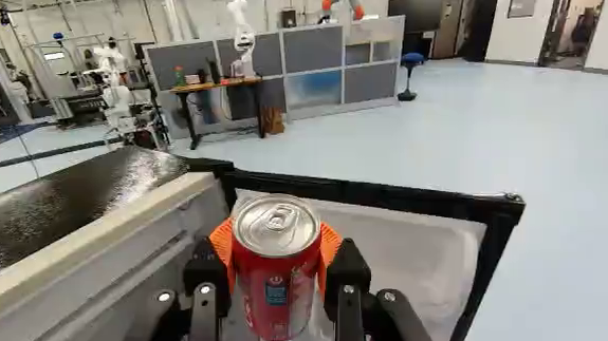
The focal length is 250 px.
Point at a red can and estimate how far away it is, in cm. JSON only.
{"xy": [275, 227], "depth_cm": 15.7}
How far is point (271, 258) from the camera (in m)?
0.142
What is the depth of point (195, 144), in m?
3.323
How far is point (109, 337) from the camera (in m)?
0.500
